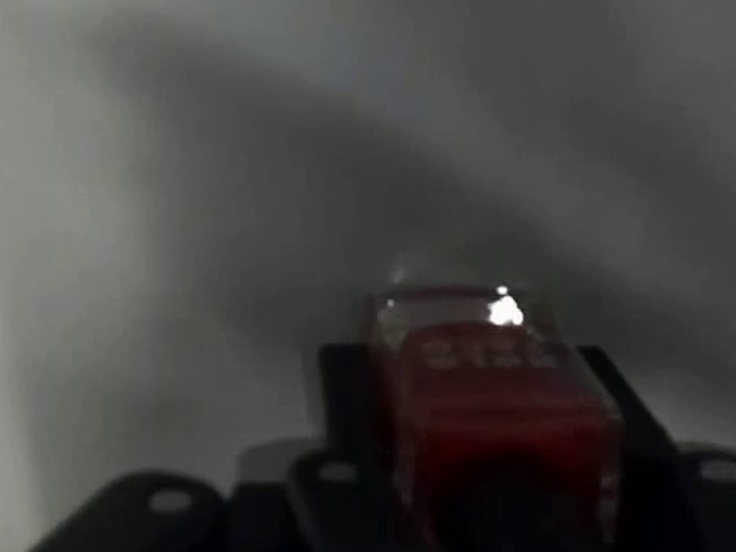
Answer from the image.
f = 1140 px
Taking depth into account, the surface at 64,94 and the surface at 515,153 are 0.066 m apart.
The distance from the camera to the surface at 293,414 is 0.179 m.
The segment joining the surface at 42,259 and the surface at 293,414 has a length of 0.046 m.
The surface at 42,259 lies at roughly 0.170 m from the camera.
